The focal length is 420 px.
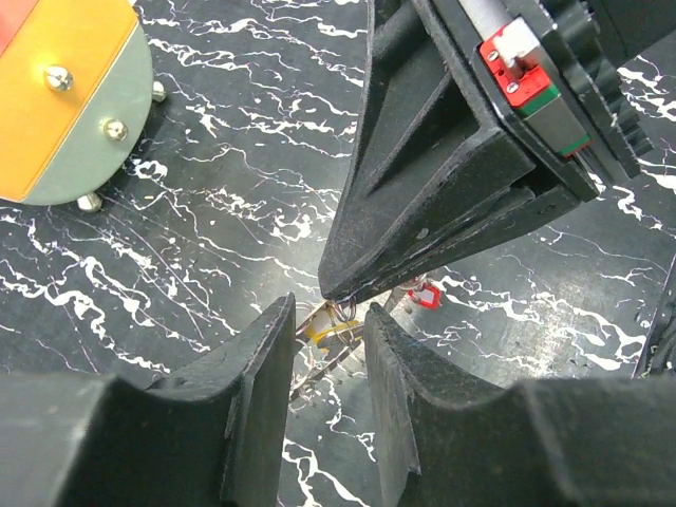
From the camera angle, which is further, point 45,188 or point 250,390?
point 45,188

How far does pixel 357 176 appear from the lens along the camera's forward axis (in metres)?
0.14

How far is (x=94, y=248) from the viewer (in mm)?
465

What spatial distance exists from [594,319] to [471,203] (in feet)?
1.04

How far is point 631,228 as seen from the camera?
0.37m

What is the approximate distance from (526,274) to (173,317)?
34.5 centimetres

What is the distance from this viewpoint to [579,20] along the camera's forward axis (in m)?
0.08

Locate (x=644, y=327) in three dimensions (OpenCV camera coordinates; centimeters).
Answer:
(26.5, 6.0, 34.4)

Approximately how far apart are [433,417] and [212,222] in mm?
431

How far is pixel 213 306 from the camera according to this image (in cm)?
41.9

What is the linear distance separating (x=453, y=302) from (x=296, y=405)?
0.17m

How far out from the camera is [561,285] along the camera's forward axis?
365mm

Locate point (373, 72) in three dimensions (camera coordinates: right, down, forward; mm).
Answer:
(14, -59, 133)

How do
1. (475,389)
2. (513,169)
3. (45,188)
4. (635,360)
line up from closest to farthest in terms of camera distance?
(475,389), (513,169), (635,360), (45,188)

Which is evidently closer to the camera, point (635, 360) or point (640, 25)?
point (640, 25)

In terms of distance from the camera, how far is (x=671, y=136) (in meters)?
0.38

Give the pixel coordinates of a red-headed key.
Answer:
[425,295]

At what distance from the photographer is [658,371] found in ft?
1.10
